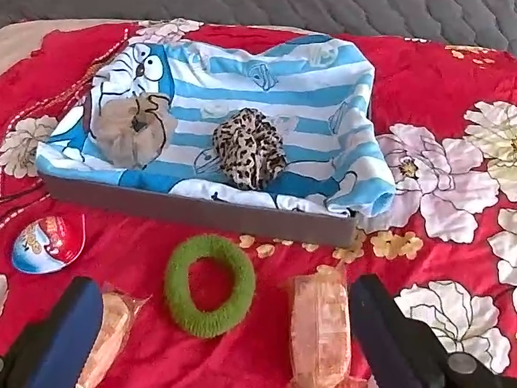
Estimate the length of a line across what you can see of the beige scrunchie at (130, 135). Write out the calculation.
True size ≈ 8.7 cm
Edge pixels: (95, 139), (175, 123)
Apparent size = √((175 − 95)² + (139 − 123)²) = 82 px
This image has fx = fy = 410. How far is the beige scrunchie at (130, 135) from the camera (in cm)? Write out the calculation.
Depth = focal length × true size / apparent size = 410 × 8.7 / 82 = 43.5 cm
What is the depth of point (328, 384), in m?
0.225
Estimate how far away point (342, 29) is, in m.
0.648
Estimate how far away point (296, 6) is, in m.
0.648
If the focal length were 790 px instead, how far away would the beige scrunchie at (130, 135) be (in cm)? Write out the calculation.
Depth = focal length × true size / apparent size = 790 × 8.7 / 82 = 83.8 cm
